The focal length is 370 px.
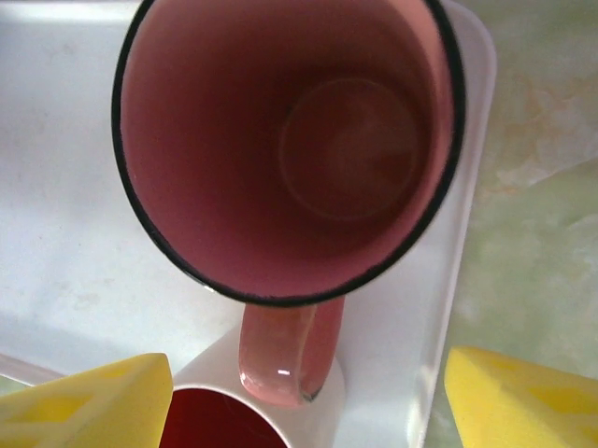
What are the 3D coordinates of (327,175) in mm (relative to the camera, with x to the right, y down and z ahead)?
(14, -25, 191)

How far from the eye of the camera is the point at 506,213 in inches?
7.06

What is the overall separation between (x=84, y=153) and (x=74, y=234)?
2.31 inches

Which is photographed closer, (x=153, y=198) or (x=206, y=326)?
(x=153, y=198)

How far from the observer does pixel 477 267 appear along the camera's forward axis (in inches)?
7.33

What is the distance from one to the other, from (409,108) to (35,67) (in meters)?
0.250

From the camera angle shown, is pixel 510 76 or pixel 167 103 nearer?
pixel 167 103

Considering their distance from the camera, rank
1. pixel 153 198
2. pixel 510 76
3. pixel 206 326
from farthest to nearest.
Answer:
pixel 206 326, pixel 510 76, pixel 153 198

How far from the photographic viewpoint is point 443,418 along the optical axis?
7.92 inches

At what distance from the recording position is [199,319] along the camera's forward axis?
0.773ft

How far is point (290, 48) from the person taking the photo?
138mm

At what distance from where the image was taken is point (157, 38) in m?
0.094

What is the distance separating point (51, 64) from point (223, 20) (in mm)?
205

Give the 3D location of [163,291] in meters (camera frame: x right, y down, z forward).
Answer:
(-0.091, 0.044, 0.241)

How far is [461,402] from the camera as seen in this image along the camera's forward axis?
8.5 centimetres

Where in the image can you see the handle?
(285, 359)

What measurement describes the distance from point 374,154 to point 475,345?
11.5 cm

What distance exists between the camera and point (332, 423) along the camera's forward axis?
17.6cm
